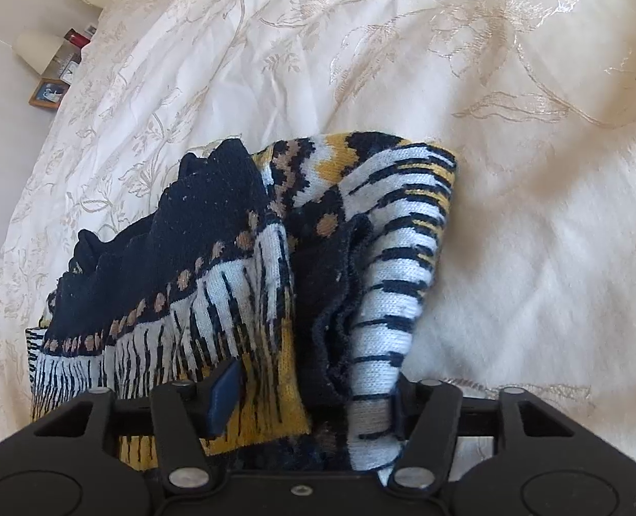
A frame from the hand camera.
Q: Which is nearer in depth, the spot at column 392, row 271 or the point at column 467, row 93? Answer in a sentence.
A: Pretty sure it's the spot at column 392, row 271.
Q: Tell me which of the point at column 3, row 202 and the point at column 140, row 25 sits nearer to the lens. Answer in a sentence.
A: The point at column 140, row 25 is the nearer one.
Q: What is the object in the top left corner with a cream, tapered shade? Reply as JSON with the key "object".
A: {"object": "lamp"}
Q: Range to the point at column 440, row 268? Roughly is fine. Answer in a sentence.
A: Its depth is about 137 mm.
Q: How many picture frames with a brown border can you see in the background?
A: I can see one brown-bordered picture frame.
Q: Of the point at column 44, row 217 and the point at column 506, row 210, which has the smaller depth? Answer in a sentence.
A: It's the point at column 506, row 210.
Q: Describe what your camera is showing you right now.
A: My black gripper is over a folded knitted garment in black, white and mustard yellow, lying on a cream bedspread with a leafy floral pattern, with a lamp and a framed picture in the far corner.
